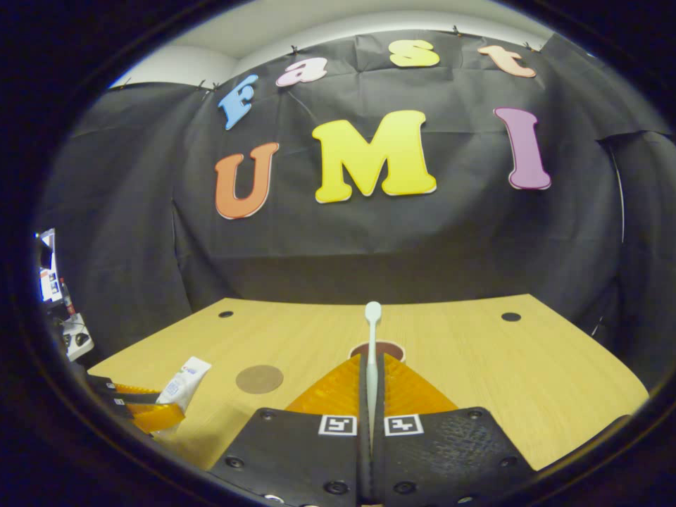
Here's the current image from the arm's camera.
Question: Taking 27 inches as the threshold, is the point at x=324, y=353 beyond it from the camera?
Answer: Nope

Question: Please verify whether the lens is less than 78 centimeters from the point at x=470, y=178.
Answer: Yep

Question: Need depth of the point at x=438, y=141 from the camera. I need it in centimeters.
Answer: Measured from the camera, the point at x=438, y=141 is 52.7 centimeters away.

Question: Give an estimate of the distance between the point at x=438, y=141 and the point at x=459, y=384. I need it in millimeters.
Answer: In the real scene, the point at x=438, y=141 and the point at x=459, y=384 are separated by 666 millimeters, point to point.

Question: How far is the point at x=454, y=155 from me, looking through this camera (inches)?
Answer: From the viewpoint of this photo, the point at x=454, y=155 is 20.3 inches away.

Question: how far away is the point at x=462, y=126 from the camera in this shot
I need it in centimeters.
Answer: From where the picture was taken, the point at x=462, y=126 is about 49.1 centimeters away.

